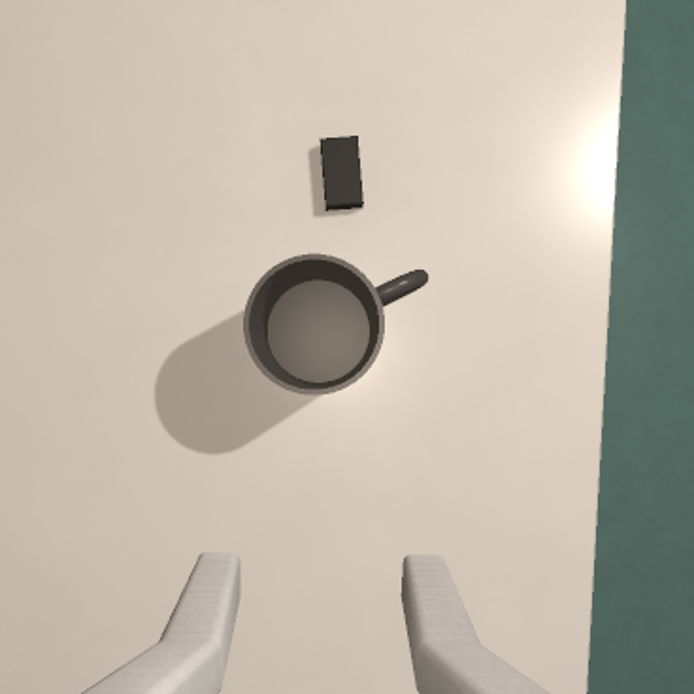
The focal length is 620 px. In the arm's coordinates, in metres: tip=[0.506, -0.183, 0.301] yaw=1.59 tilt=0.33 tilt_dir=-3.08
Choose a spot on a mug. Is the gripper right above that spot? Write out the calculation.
Mug: at (319, 321)
Spot straight below the gripper: (330, 410)
Gap right in the picture ≈ -0.009 m
Gap up in the picture ≈ 0.061 m
Picture right, in the arm's axes = (cos(yaw), sin(yaw)) = (cos(1.59), sin(1.59)) = (-0.019, 1.000)
Picture up, in the arm's axes = (-sin(yaw), cos(yaw)) = (-1.000, -0.019)
Move = gap right × picture right + gap up × picture up = -0.009 × (-0.019, 1.000) + 0.061 × (-1.000, -0.019) = (-0.061, -0.010) m
New position = tip + move = (0.506, -0.183) + (-0.061, -0.010) = (0.445, -0.193) m
Length of the move = √((-0.061)² + (-0.010)²) = 0.062 m
Lined up (within 0.02 m)? 0.062 ≥ 0.02, so no
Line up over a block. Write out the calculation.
Block: at (342, 172)
Spot straight below the gripper: (330, 410)
Gap right in the picture ≈ 0.005 m
Gap up in the picture ≈ 0.162 m
Picture right, in the arm's axes = (cos(yaw), sin(yaw)) = (cos(1.59), sin(1.59)) = (-0.019, 1.000)
Picture up, in the arm's axes = (-sin(yaw), cos(yaw)) = (-1.000, -0.019)
Move = gap right × picture right + gap up × picture up = 0.005 × (-0.019, 1.000) + 0.162 × (-1.000, -0.019) = (-0.162, 0.002) m
New position = tip + move = (0.506, -0.183) + (-0.162, 0.002) = (0.344, -0.181) m
Length of the move = √((-0.162)² + 0.002²) = 0.162 m
Lined up before moving (within 0.02 m)? 0.162 ≥ 0.02, so no
